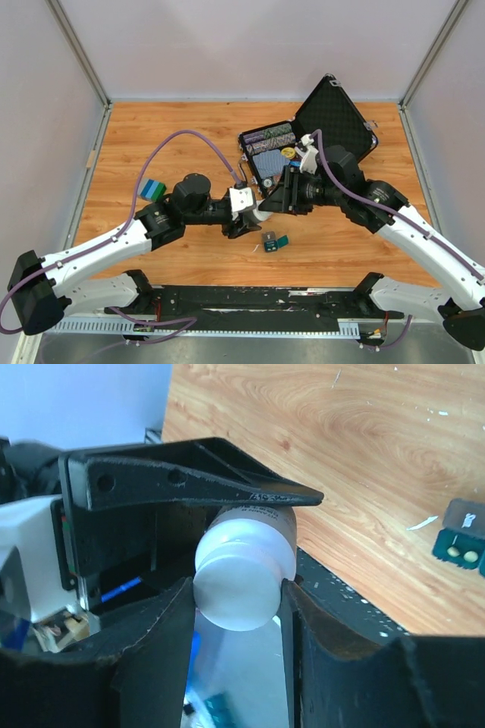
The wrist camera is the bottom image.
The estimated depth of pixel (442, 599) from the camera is 32.2 centimeters.
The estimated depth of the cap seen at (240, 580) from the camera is 13.2 centimeters.
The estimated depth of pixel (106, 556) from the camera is 16.6 centimeters.
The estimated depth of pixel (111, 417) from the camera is 68.7 centimeters.
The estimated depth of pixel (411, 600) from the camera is 34.6 centimeters.
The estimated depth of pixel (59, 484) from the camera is 19.1 centimeters.
